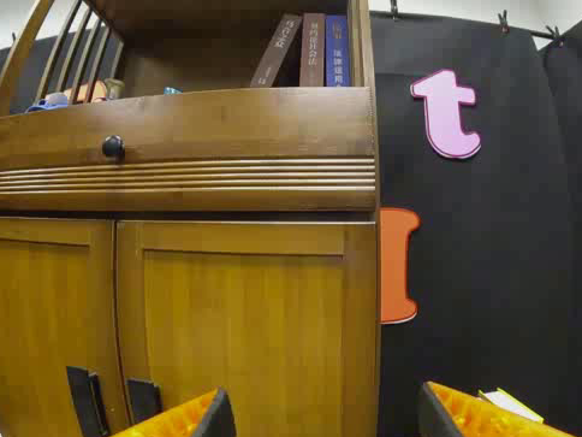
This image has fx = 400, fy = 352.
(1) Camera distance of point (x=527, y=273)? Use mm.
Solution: Close to 852 mm.
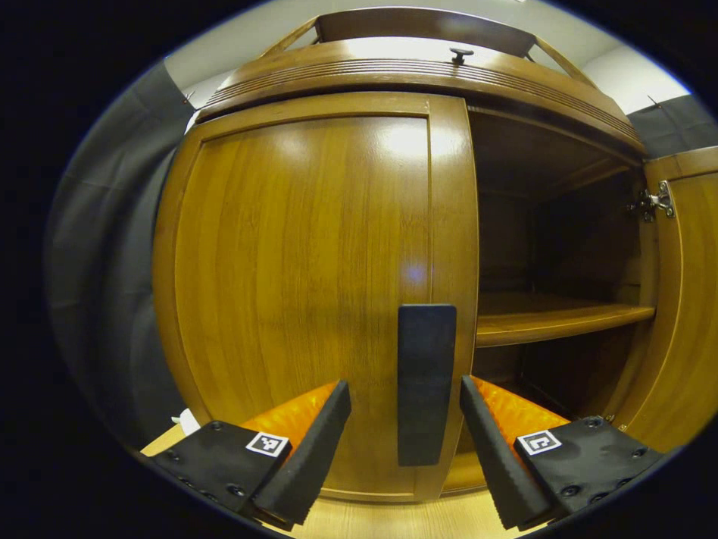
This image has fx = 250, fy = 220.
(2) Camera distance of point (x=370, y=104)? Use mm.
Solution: Close to 166 mm.
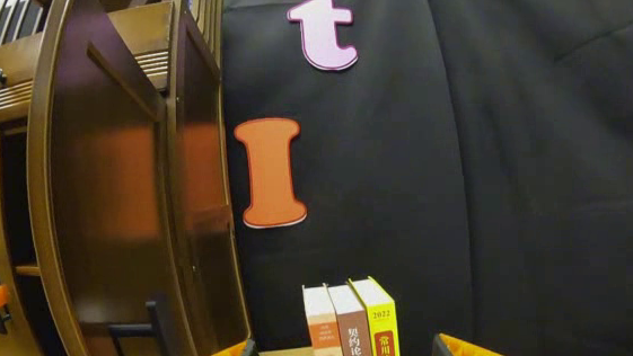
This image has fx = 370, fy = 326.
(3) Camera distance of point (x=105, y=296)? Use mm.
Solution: Close to 168 mm.
